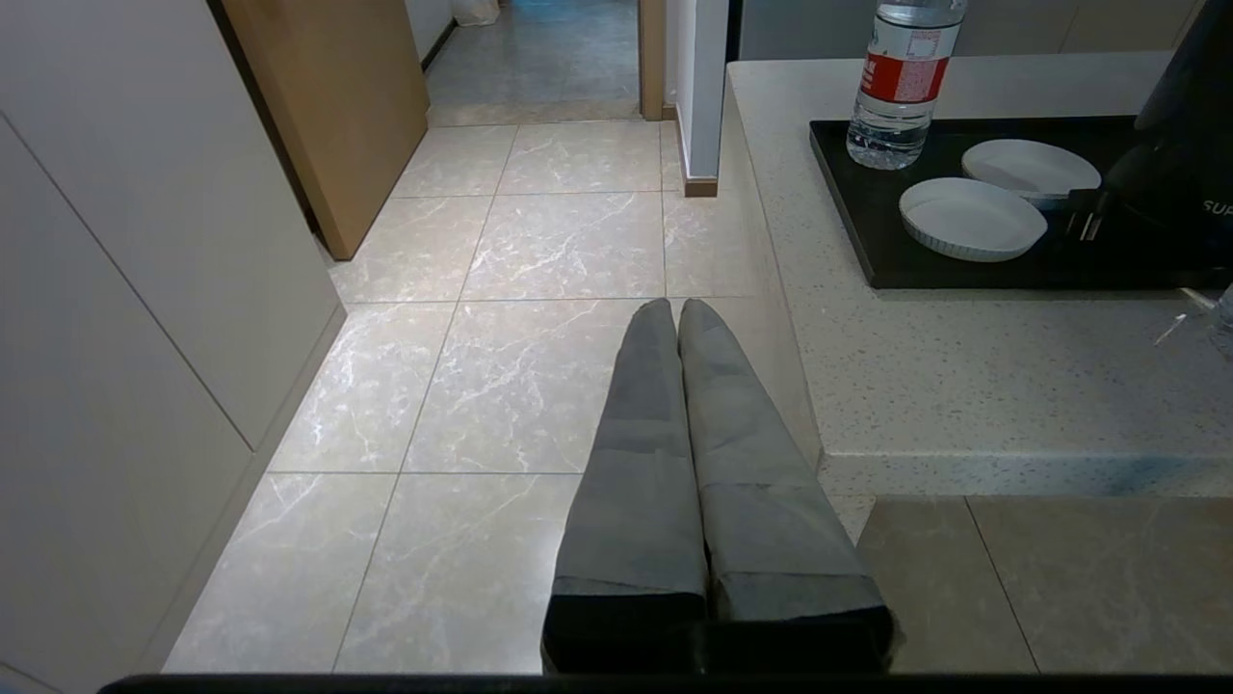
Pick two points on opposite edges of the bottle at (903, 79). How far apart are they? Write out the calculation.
Physical size ≈ 6.2 cm
Endpoints: (864, 67), (938, 90)
Size in the image = sqrt((938 - 864)^2 + (90 - 67)^2) = 77 px
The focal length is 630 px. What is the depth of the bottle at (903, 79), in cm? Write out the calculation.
Distance = focal length * physical size / size in the image = 630 * 6.2 / 77 = 50.7 cm
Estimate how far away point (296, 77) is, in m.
1.739
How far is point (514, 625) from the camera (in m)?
1.144
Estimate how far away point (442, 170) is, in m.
2.570
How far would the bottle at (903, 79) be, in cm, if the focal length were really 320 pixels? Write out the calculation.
Distance = focal length * physical size / size in the image = 320 * 6.2 / 77 = 25.8 cm
